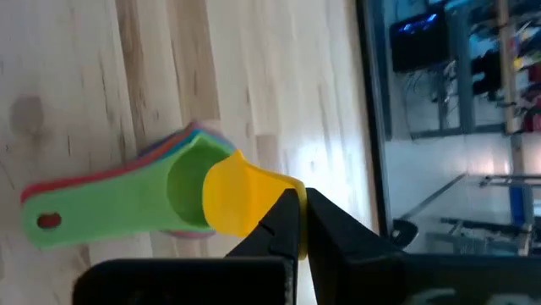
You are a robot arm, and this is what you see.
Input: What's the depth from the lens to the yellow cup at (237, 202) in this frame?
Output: Around 5.4 inches.
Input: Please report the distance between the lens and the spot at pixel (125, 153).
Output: Around 8.8 inches.
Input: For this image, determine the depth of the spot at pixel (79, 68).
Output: Around 8.1 inches.
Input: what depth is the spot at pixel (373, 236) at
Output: Around 2.6 inches.
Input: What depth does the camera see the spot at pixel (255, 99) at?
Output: Around 12.8 inches.
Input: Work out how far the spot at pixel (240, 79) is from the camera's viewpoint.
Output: Around 12.3 inches.
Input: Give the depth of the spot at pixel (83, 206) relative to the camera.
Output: Around 7.3 inches.
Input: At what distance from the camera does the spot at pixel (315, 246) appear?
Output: Around 3.1 inches.
